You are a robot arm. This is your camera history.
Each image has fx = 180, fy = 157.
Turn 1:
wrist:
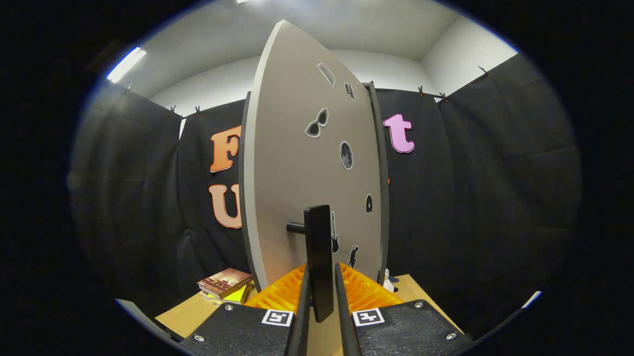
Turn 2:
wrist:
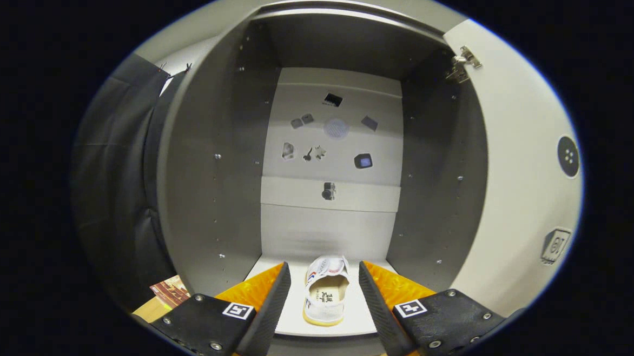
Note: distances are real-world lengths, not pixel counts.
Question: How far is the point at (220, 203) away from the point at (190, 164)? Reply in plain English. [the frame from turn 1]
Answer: roughly 39.2cm

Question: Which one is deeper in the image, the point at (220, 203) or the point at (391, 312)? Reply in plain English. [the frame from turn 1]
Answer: It's the point at (220, 203).

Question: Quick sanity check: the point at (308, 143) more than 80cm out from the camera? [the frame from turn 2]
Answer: No.

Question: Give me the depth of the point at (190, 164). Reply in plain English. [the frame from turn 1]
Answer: Maybe 97.7cm.

